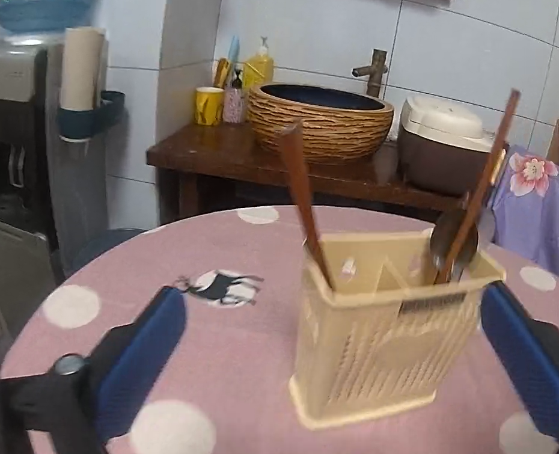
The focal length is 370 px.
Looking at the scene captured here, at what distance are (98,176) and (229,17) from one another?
655mm

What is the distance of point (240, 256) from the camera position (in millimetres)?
500

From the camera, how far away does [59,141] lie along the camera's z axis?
696 mm

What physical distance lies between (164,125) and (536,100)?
4.072 feet

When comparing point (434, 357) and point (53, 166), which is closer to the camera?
point (434, 357)

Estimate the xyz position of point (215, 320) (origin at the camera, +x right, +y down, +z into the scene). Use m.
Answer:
(-0.071, 0.101, 0.389)

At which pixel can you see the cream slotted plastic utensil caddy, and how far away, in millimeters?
(386, 338), 231 millimeters

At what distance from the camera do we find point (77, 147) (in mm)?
717

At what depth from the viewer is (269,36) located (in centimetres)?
108.3

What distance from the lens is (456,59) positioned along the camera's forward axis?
3.356ft

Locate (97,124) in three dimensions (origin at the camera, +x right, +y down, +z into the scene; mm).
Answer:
(-395, -203, 698)

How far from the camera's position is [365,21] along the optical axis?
3.336 ft

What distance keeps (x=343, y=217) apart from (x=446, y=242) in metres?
0.369

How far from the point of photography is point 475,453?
24.8 centimetres

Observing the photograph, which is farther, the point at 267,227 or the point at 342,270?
the point at 267,227

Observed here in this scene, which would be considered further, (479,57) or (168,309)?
(479,57)

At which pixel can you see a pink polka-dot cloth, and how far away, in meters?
[73,334], 0.333 meters

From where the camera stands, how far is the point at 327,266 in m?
0.271

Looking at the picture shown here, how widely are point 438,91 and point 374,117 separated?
46.7 cm
